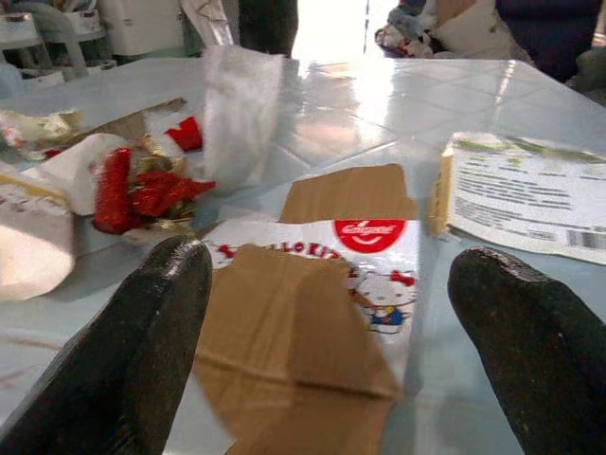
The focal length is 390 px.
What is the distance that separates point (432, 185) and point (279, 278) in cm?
15.0

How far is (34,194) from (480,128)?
368 millimetres

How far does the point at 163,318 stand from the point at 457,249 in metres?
0.17

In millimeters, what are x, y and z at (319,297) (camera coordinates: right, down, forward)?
(7, 29, 154)

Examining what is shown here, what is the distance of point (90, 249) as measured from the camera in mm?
200

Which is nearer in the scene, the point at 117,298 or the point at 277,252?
the point at 117,298

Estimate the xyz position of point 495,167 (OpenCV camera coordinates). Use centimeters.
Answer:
(12.1, -3.6, 24.0)

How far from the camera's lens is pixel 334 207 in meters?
0.20

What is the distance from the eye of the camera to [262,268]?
170 millimetres

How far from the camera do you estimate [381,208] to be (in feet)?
0.61

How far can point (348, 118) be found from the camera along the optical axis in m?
0.40

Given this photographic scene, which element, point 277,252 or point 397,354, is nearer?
point 397,354

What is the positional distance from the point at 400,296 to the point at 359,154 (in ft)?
0.59

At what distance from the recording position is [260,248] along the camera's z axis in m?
0.18

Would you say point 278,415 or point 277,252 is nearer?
point 278,415

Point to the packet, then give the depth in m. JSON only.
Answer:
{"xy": [386, 292], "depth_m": 0.160}

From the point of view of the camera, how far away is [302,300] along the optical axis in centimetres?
15.2

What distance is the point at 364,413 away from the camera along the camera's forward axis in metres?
0.12
